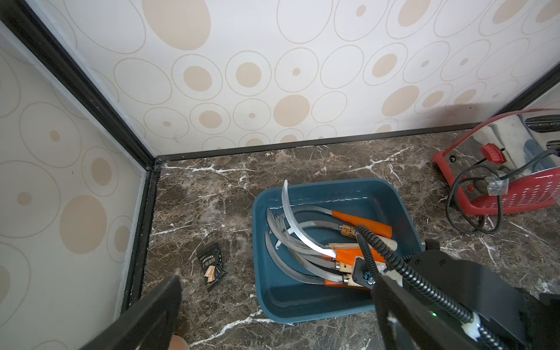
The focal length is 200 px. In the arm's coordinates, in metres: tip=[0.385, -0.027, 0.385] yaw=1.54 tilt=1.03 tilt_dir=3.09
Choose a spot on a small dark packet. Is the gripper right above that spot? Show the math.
Small dark packet: pixel (211, 257)
Where the gripper would land: (272, 300)
Offset right in the image ≈ -0.135 m
Offset up in the image ≈ 0.077 m
Image right, in the arm's axes = (cos(yaw), sin(yaw)) = (cos(1.54), sin(1.54)) = (0.031, 1.000)
Image up, in the arm's axes = (-sin(yaw), cos(yaw)) = (-1.000, 0.031)
Move = offset right × image right + offset up × image up = -0.135 × (0.031, 1.000) + 0.077 × (-1.000, 0.031) = (-0.081, -0.133) m
New position = tip + move = (0.385, -0.027) + (-0.081, -0.133) = (0.304, -0.160) m
Length of the move = √((-0.081)² + (-0.133)²) = 0.156 m
Lined up (within 0.02 m)? 0.156 ≥ 0.02, so no
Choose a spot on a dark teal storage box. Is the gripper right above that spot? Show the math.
Dark teal storage box: pixel (292, 300)
Where the gripper would land: (272, 300)
Offset right in the image ≈ 0.043 m
Offset up in the image ≈ 0.000 m
Image right, in the arm's axes = (cos(yaw), sin(yaw)) = (cos(1.54), sin(1.54)) = (0.031, 1.000)
Image up, in the arm's axes = (-sin(yaw), cos(yaw)) = (-1.000, 0.031)
Move = offset right × image right + offset up × image up = 0.043 × (0.031, 1.000) + 0.000 × (-1.000, 0.031) = (0.001, 0.043) m
New position = tip + move = (0.385, -0.027) + (0.001, 0.043) = (0.386, 0.016) m
Length of the move = √(0.001² + 0.043²) = 0.043 m
Lined up (within 0.02 m)? 0.043 ≥ 0.02, so no
